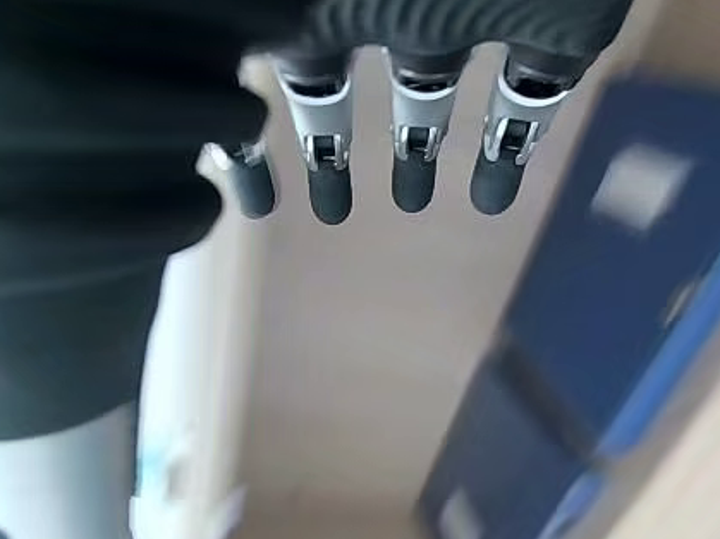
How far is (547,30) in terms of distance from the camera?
3.56 inches

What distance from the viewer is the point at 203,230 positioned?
7.7cm

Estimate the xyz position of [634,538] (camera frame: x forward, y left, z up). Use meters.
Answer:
(0.478, -0.242, -0.238)

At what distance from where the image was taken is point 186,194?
0.223 feet

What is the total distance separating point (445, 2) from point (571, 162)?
53.5 centimetres

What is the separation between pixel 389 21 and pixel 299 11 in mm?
17

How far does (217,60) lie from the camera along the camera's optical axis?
0.07m

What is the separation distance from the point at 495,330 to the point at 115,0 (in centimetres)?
64.2

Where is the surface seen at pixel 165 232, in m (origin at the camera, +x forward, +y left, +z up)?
(0.066, 0.024, 0.005)

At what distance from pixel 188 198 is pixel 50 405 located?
38mm

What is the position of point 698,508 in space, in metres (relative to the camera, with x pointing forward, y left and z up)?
(0.439, -0.269, -0.192)

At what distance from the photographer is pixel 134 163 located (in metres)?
0.06

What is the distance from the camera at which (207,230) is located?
0.256ft

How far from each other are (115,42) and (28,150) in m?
0.01

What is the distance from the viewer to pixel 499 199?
187mm

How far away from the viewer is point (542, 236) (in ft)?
1.95

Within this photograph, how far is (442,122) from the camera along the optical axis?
164 mm

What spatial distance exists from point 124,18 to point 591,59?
0.10 m
